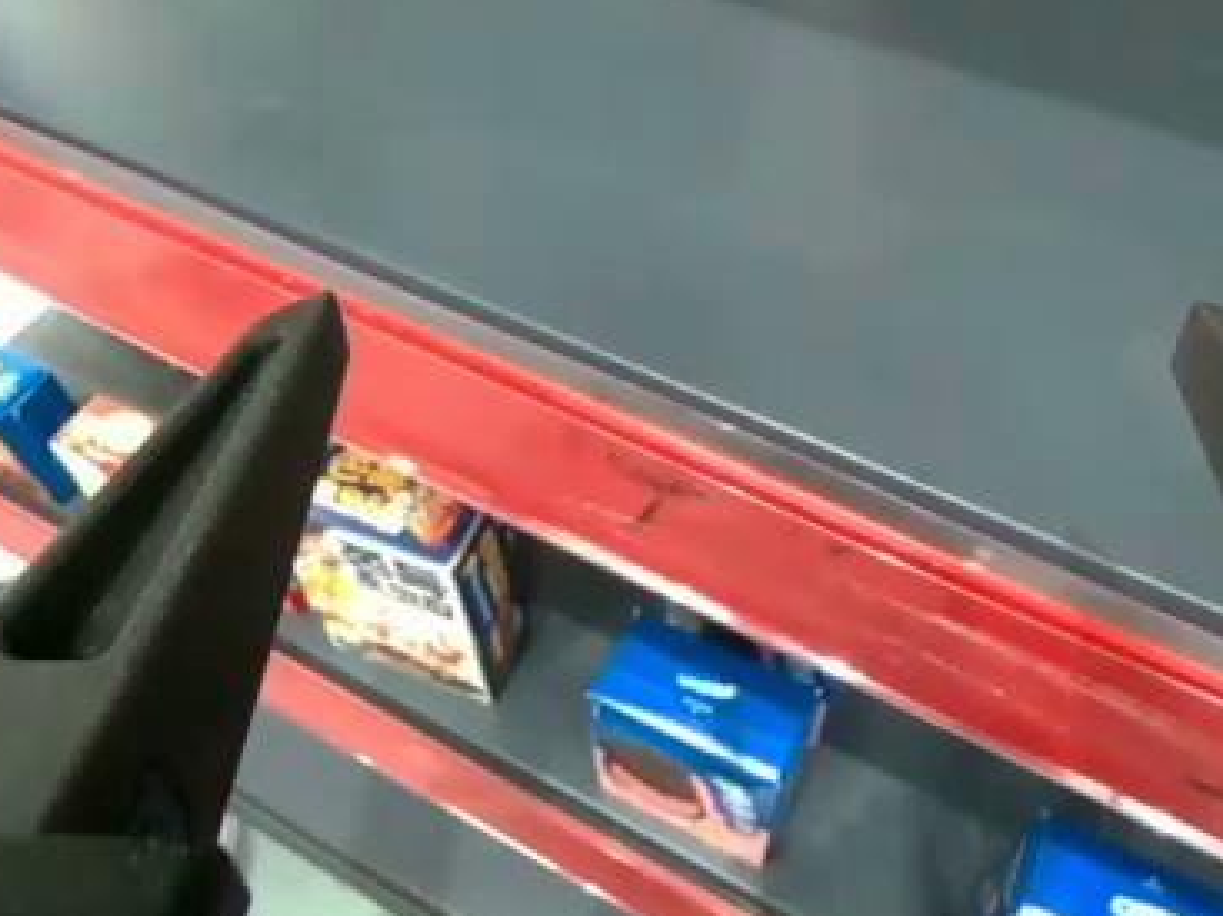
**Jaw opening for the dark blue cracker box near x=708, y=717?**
9.3 centimeters

